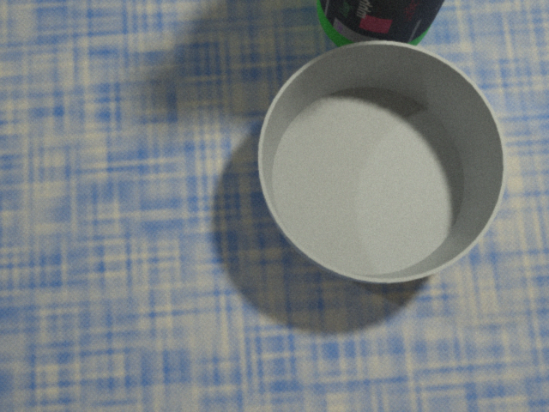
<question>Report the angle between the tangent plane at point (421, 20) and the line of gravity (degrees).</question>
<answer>0</answer>
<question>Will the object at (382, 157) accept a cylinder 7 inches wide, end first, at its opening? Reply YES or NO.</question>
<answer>NO</answer>
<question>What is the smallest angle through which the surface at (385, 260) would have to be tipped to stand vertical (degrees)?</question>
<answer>90</answer>
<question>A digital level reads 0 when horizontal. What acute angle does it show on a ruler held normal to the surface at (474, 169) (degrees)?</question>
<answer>10</answer>
